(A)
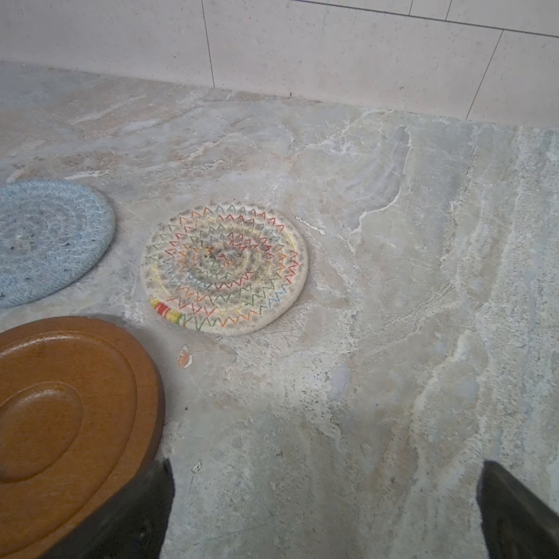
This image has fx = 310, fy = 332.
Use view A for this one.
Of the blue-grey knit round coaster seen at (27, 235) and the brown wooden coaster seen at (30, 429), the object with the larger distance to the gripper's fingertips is the blue-grey knit round coaster.
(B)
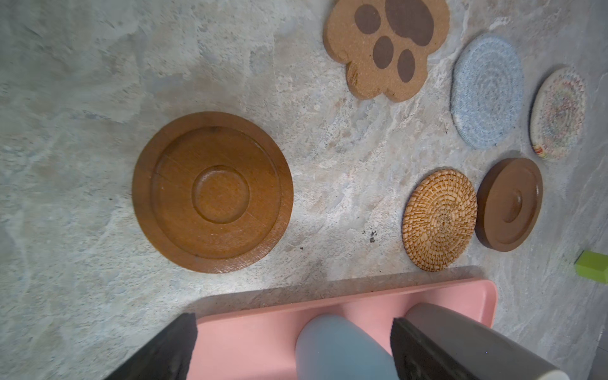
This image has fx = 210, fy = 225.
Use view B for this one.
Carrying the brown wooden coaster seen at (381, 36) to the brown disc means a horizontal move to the left in the frame.
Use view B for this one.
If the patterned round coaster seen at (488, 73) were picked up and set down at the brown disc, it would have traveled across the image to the left.
